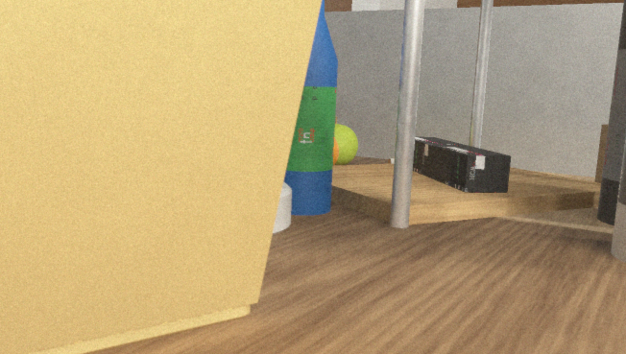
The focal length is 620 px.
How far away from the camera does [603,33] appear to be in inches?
44.36

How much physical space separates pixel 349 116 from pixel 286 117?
1.117 m

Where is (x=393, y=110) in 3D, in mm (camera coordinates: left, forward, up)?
(-169, 1333, 140)

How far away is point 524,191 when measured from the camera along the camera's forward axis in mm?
636

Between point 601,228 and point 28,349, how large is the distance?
482mm

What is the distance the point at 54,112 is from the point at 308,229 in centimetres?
31.6

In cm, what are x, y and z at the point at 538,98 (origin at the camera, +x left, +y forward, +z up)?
(-41.9, 119.1, 14.6)

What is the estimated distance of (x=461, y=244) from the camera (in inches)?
19.15

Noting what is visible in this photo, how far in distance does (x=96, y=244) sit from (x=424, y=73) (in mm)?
1119

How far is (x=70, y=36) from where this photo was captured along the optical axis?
8.06 inches

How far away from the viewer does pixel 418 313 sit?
0.335 meters

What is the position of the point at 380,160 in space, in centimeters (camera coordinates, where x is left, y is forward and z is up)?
(-10.5, 98.3, 2.5)

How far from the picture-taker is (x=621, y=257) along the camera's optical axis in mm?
461

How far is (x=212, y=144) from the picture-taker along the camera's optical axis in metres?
0.258

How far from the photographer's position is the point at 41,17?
0.197 m

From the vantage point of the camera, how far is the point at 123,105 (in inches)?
8.91
